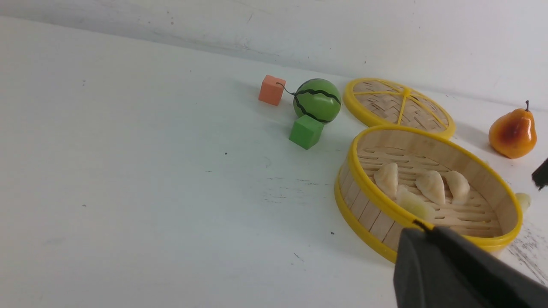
what is distance of the spot at pixel (x=397, y=31) to the camera
In cm, please. Answer: 81.4
Checking: how far is the spot at pixel (x=168, y=112) from my camera right now? In cm, please. Answer: 57.8
Measured from the camera, is the spot at pixel (x=150, y=274) farther than the spot at pixel (x=41, y=68)? Answer: nope
what is distance of the spot at pixel (x=9, y=24) to the camera
In cm, please. Answer: 67.9
